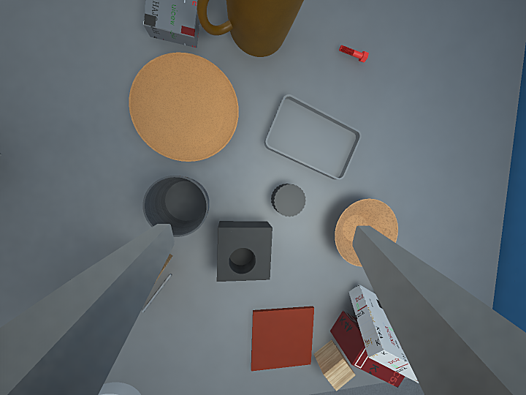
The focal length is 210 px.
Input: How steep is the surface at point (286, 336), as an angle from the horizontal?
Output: 0 degrees
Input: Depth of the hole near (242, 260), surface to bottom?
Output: 0.03 m
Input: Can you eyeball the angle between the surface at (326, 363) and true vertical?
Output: 0 degrees
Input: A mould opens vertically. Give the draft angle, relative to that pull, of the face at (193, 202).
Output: 90 degrees
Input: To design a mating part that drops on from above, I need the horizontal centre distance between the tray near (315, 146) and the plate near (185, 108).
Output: 0.19 m
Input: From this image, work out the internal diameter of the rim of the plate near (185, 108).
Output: 0.14 m
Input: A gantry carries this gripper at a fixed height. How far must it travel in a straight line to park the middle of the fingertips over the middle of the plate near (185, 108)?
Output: 0.15 m
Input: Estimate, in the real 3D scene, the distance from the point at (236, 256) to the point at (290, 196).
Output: 0.12 m
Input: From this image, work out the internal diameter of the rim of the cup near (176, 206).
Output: 0.07 m
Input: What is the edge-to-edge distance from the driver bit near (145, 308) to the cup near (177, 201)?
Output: 0.08 m
